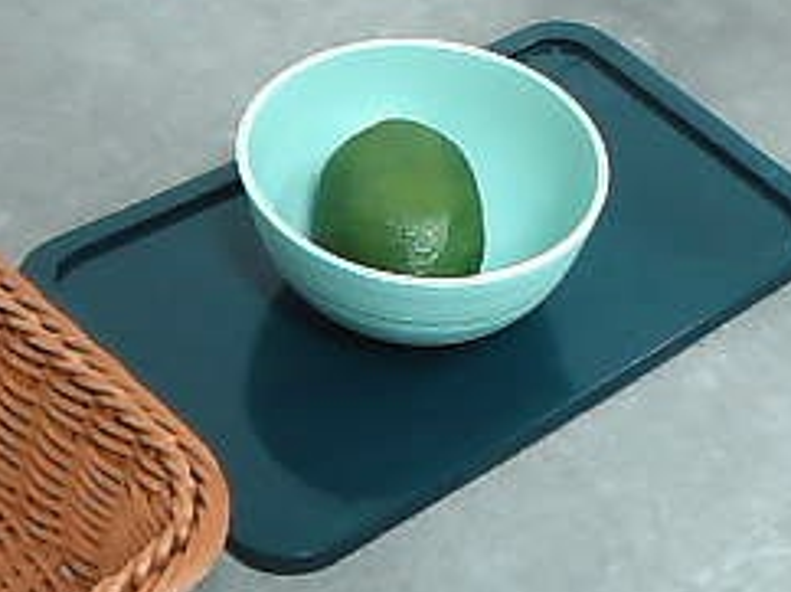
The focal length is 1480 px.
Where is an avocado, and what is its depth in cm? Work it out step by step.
Location: (403, 201)
Endpoints: (315, 199), (478, 199)
Apparent size = 478 - 315 = 163 px
Real size ≈ 5.5 cm
Depth = focal length * real size / apparent size = 1480 * 5.5 / 163 = 49.9 cm
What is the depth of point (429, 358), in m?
0.504
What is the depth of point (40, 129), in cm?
56.3
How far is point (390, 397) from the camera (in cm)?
49.2
